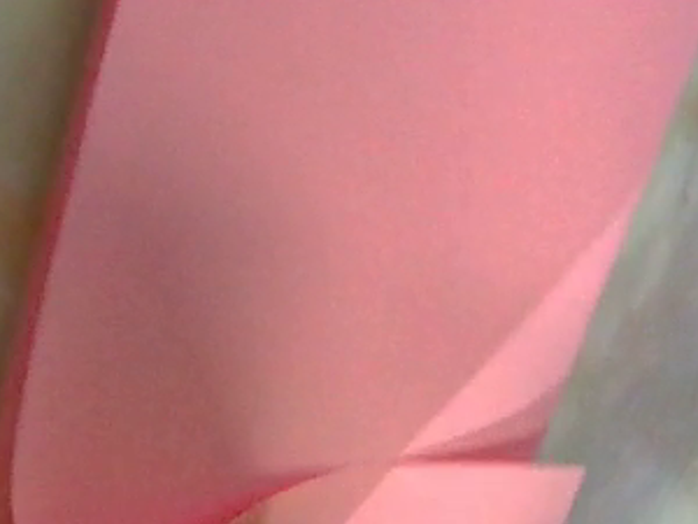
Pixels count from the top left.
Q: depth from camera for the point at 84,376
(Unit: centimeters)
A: Approximately 6.6 centimeters.
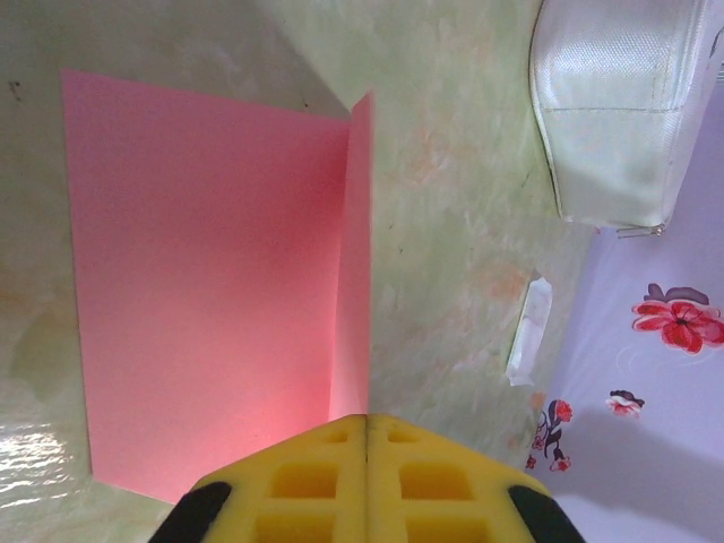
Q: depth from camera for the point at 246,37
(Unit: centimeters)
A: Approximately 12.3 centimeters.
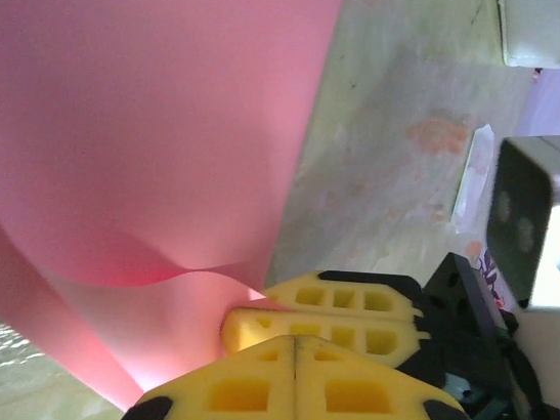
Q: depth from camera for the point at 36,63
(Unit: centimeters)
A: Approximately 7.8 centimeters.
